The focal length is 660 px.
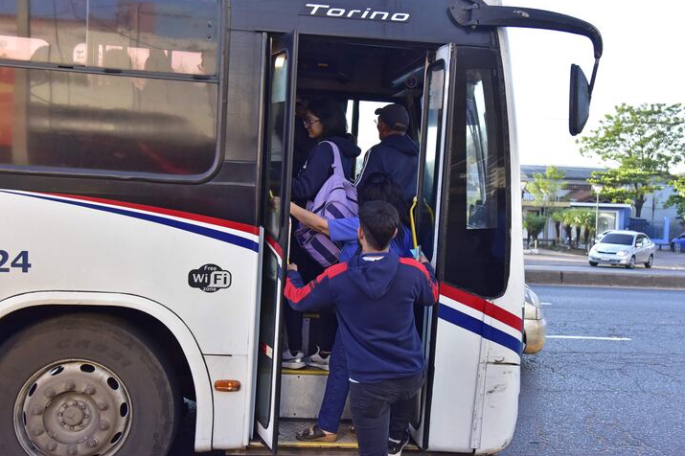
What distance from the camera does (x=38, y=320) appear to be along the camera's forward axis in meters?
3.64

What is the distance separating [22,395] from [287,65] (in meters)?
2.33

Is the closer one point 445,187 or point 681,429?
point 445,187

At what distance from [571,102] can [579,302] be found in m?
9.90

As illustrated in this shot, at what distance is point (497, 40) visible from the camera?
3864 millimetres

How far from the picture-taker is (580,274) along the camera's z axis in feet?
55.4

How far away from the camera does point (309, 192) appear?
4.23m

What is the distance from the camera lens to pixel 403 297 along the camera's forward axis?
3250 millimetres

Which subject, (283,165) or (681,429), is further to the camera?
(681,429)

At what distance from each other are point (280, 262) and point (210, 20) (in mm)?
1392

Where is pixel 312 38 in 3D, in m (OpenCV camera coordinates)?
(-0.17, -1.09, 3.82)

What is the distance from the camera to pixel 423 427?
384cm

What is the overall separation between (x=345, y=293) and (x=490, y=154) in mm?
1340

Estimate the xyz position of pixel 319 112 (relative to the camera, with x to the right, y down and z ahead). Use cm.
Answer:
(-17, -84, 481)

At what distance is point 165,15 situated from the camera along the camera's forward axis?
3.62 m

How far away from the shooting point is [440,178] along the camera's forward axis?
3.85m

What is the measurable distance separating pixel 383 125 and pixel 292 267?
131 cm

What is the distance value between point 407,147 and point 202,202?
57.0 inches

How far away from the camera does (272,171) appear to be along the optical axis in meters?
3.83

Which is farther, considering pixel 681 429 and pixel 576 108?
pixel 681 429

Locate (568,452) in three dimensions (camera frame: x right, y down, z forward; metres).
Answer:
(1.72, 1.71, 5.04)
